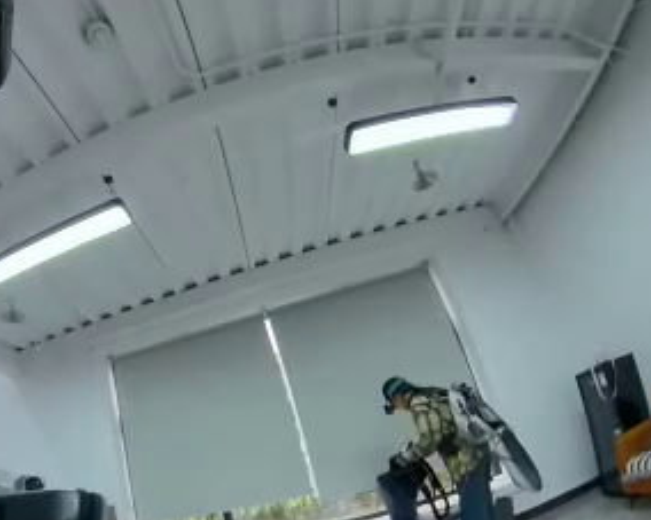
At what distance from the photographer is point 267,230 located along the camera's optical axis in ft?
10.623

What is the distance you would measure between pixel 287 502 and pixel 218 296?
2.210 metres

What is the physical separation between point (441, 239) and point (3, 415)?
551.9cm

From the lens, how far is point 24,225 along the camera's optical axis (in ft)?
6.150

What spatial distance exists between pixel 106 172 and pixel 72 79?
0.665m

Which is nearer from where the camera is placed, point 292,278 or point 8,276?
point 8,276

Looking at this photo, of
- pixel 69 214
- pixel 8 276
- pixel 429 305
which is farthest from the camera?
pixel 429 305

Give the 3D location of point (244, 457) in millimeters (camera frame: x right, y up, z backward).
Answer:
(-686, -1892, -2970)

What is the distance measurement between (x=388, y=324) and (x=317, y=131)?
211.3 centimetres

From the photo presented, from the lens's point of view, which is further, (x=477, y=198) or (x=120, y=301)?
(x=477, y=198)

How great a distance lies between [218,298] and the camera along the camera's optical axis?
3.503 meters

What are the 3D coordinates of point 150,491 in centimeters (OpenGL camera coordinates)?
(-162.7, -229.4, -262.9)

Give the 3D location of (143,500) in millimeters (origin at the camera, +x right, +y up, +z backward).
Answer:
(-1690, -2390, -2566)

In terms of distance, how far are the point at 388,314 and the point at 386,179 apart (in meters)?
1.384

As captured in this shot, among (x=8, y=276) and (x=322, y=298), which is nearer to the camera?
(x=8, y=276)

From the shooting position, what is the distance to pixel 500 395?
3.401 metres

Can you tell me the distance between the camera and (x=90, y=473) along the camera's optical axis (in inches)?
98.71

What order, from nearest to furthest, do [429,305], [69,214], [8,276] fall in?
1. [8,276]
2. [69,214]
3. [429,305]

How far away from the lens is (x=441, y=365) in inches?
144.34

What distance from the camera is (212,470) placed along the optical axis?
284.9 centimetres

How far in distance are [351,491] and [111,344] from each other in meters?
3.036

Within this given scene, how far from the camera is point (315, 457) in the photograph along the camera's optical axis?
306.6 centimetres

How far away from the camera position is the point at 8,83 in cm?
125.1
